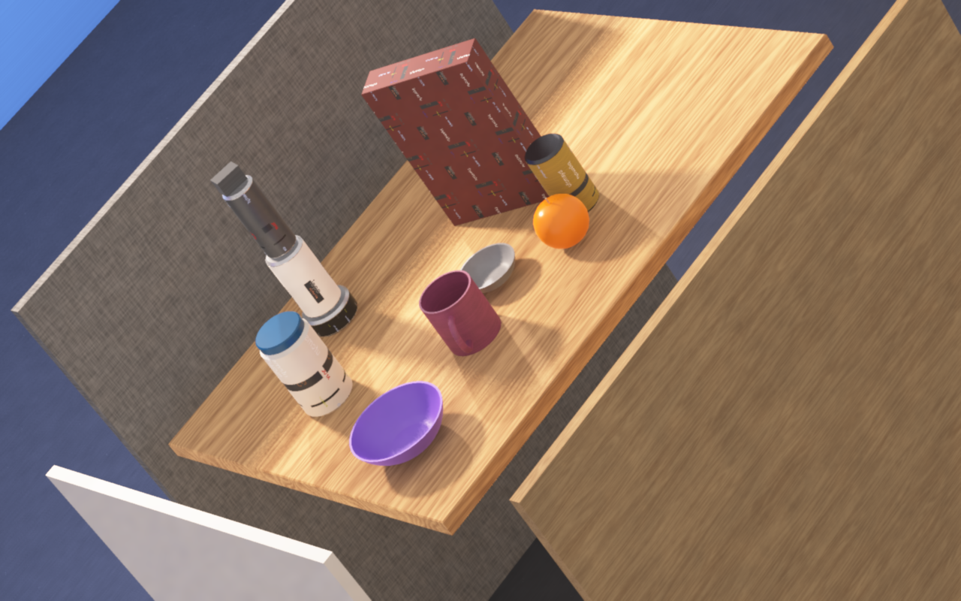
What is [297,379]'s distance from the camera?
446.0cm

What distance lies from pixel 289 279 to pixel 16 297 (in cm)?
249.1

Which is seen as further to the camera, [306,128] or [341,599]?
[306,128]

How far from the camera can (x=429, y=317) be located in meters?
4.403

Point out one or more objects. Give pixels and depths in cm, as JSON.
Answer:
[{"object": "block", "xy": [229, 179], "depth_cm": 451.0}]

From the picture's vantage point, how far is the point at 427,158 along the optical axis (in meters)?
4.608

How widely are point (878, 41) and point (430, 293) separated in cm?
75.2

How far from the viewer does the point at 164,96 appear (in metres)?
7.299

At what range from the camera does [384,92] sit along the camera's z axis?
178.40 inches

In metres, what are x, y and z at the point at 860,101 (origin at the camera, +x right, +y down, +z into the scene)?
(0.532, -0.279, 4.236)

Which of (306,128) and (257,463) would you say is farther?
(306,128)

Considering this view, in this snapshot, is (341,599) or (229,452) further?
(229,452)

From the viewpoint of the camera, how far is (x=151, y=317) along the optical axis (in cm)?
476.5

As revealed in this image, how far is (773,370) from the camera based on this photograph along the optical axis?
13.754 feet

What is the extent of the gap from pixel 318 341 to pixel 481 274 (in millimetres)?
275

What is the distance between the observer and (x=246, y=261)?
487.3cm

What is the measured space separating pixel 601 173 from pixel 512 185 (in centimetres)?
13.7

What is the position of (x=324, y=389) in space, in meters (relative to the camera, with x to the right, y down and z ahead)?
(-0.231, 0.132, 4.478)
